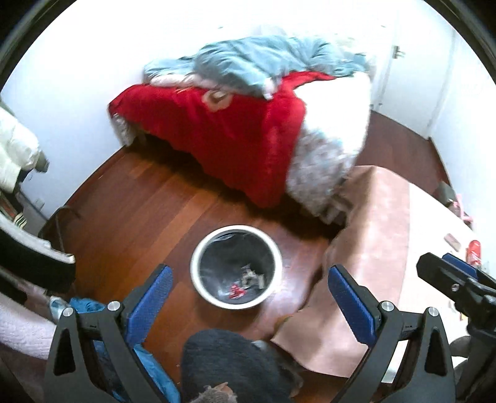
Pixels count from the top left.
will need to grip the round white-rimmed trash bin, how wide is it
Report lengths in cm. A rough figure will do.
26
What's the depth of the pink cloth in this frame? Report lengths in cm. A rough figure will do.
37
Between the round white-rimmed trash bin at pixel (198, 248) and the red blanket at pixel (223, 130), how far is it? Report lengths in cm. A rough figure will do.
47
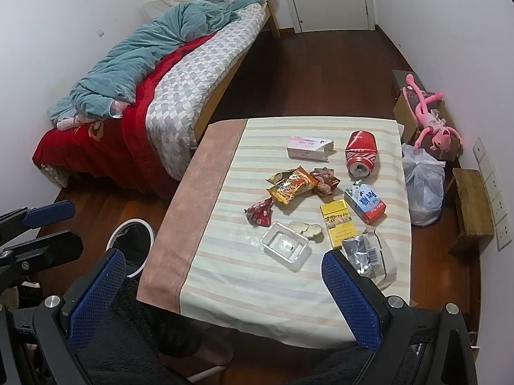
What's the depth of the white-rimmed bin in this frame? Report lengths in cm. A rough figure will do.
95
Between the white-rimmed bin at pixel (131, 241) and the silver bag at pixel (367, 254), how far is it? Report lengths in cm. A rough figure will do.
89
